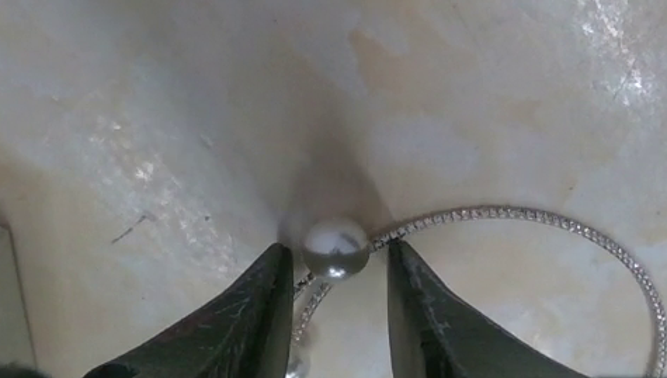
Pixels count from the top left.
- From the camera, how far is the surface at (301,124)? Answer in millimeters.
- Looks like 134 millimeters.
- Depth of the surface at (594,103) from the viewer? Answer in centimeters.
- Depth: 13.0 centimeters.
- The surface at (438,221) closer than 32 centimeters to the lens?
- yes
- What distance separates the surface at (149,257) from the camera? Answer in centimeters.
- It's about 15.3 centimeters away.
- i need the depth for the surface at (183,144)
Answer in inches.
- It's roughly 5.4 inches from the lens.
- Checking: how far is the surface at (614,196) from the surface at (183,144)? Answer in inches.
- 4.0 inches or so.
